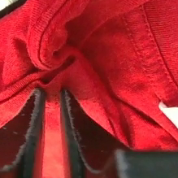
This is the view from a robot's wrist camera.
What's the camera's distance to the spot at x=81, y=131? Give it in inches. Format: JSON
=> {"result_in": 3.8}
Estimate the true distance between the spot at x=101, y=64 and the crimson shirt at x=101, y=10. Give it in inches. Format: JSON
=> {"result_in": 1.2}
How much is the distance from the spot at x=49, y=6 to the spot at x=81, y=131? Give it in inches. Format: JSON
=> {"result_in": 1.9}
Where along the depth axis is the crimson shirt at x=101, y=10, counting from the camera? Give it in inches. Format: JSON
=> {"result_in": 5.1}
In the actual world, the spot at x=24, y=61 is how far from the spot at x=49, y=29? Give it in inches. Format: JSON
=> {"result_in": 1.2}
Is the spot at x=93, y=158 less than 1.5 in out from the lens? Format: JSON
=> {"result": false}
